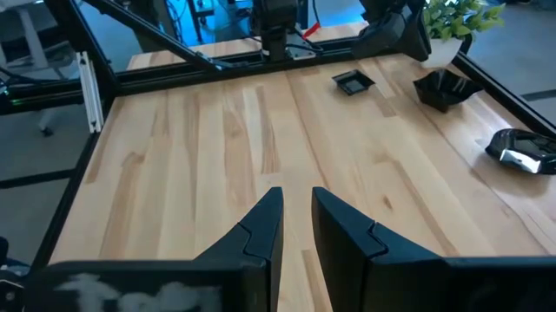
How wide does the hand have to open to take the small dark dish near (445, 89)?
About 82mm.
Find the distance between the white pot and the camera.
About 541mm.
